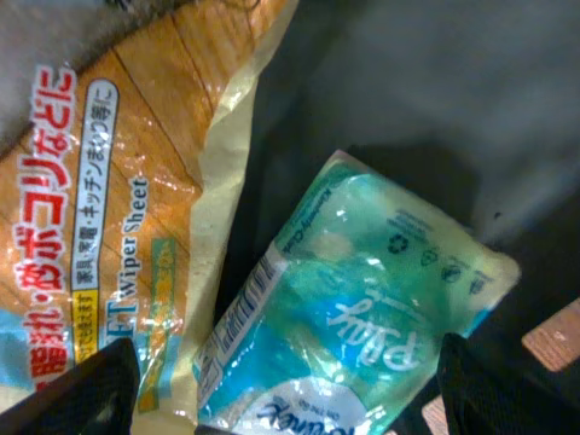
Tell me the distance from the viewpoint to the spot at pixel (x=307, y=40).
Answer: approx. 0.095m
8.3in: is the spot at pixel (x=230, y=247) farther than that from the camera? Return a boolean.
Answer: false
